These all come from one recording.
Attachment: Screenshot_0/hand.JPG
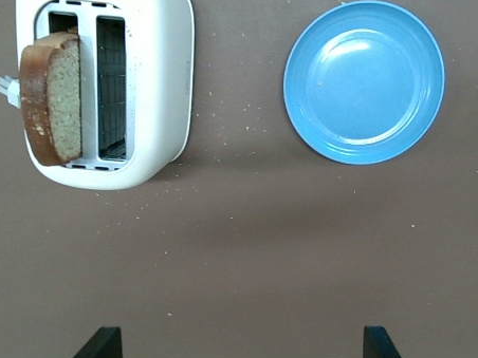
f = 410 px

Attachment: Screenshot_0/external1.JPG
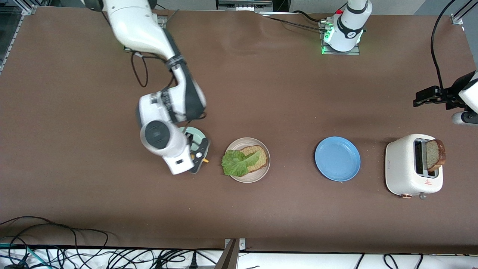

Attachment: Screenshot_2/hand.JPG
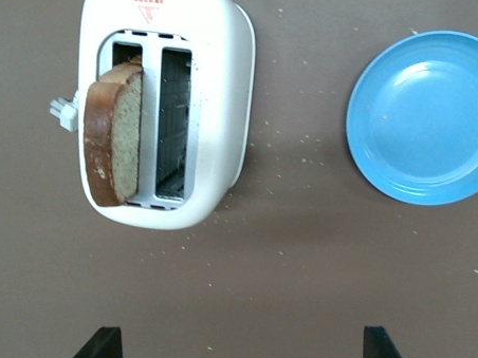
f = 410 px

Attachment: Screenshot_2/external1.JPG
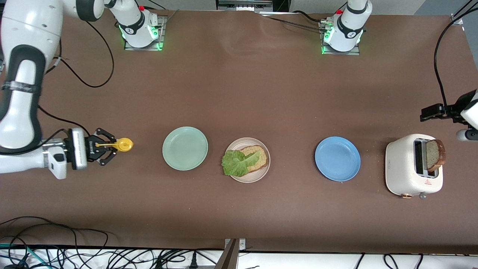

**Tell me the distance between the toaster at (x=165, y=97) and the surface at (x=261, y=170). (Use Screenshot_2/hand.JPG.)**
0.189 meters

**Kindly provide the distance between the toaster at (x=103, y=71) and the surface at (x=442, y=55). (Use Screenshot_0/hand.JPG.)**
0.405 meters

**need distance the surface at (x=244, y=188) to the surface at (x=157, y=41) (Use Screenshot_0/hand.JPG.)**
0.250 meters

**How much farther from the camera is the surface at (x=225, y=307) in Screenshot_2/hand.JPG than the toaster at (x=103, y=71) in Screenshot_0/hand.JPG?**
0.176 meters

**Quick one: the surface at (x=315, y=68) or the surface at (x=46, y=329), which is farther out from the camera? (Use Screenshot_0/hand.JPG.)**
the surface at (x=46, y=329)

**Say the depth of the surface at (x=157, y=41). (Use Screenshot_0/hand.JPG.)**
0.371 meters

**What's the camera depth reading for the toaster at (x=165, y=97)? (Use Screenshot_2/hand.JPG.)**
0.363 meters

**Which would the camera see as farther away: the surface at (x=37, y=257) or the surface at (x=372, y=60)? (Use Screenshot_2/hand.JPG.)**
the surface at (x=37, y=257)

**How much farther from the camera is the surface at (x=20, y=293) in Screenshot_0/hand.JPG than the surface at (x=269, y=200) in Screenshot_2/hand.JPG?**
0.105 meters

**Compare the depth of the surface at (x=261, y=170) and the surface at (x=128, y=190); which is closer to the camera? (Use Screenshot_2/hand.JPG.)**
the surface at (x=128, y=190)

